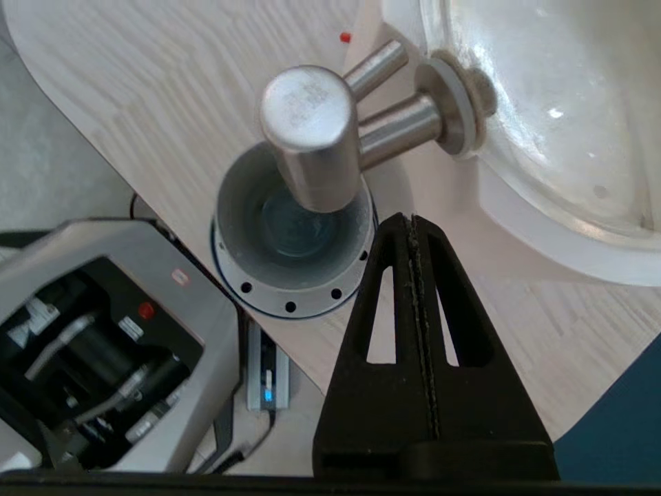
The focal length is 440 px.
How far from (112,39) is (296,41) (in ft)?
0.490

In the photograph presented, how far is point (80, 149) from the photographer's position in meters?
1.150

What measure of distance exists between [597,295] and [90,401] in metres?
0.944

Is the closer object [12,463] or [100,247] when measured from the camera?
[12,463]

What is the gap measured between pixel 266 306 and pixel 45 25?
29.1cm

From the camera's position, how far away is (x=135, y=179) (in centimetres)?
37.4

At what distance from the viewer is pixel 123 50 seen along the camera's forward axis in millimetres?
378

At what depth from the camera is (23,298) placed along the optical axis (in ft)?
2.964

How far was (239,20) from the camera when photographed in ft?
1.265

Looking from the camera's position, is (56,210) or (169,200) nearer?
(169,200)

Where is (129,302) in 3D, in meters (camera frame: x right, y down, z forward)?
(-0.394, 0.108, 0.906)

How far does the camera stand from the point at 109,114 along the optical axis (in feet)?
1.234

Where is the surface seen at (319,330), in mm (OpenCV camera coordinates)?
(-9, 70, 376)

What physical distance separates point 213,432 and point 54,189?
715mm

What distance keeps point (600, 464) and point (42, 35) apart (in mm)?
907

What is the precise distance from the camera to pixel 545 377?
0.382m

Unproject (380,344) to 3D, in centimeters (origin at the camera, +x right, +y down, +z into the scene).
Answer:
(4.3, 8.3, 37.8)

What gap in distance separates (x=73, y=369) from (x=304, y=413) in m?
0.536

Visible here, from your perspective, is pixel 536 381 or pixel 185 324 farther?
pixel 185 324

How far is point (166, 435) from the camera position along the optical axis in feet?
2.949

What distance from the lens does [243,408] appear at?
1.076 meters
